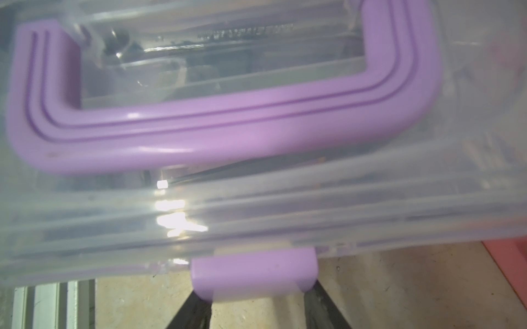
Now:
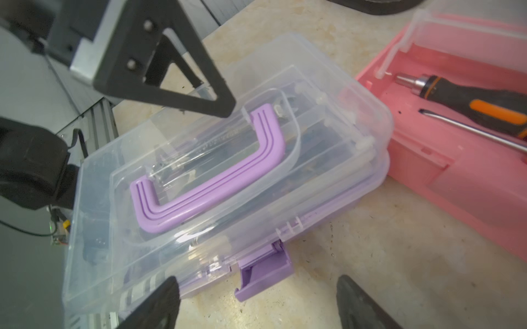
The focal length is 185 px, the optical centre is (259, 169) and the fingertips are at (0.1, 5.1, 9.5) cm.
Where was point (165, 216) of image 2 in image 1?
[86, 140]
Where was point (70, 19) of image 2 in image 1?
out of view
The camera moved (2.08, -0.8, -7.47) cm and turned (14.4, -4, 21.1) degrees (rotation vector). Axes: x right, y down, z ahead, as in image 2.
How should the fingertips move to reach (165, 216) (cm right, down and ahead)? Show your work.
Same point in image 1: (86, 140)
Lens distortion: small
Without the rotation = (86, 140) rotated by (-14.4, 4, -21.1) degrees = (113, 246)
Shift in x = 113 - 165 = -52 px
Pixels from centre = 113 - 259 = -146 px
Depth = (focal length * move right - pixels from centre * move ahead) / shift = (185 * 2.08 - (-146) * (-7.47)) / (-52) = (384.8 - 1090.62) / (-52) = -705.82 / (-52) = 13.6 cm
Right of the camera ~ -6.9 cm
Down from the camera ~ 3.2 cm
Offset = (right, down, depth) - fingertips = (-6.9, 3.2, 13.6) - (0.1, 5.1, 9.5) = (-7.0, -1.9, 4.1) cm
If I closed now, would that point be between the fingertips? no
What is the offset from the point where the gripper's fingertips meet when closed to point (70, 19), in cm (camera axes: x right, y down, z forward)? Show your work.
Same point in image 1: out of view, so can't triangulate
Depth by eye ~ 8.9 cm
Right of the camera ~ -9.1 cm
Down from the camera ~ -6.8 cm
Offset = (right, down, depth) - fingertips = (-9.1, -6.8, 8.9) - (0.1, 5.1, 9.5) = (-9.2, -11.9, -0.6) cm
If I closed now, would that point be between the fingertips? no
